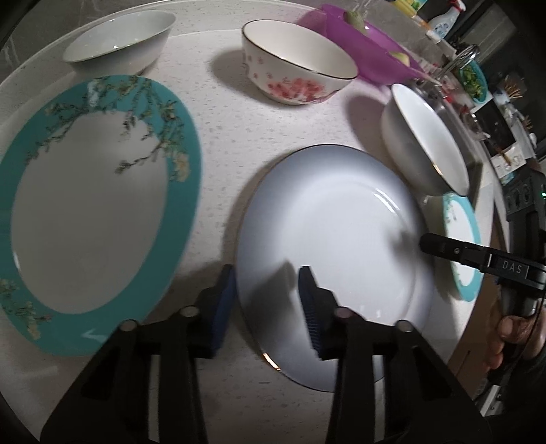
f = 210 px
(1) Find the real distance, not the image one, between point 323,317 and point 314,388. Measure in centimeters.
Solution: I get 9.0 cm.
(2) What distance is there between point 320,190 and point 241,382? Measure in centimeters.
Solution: About 15.7 cm, straight-line.
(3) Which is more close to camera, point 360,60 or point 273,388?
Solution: Point 273,388, by the look of it.
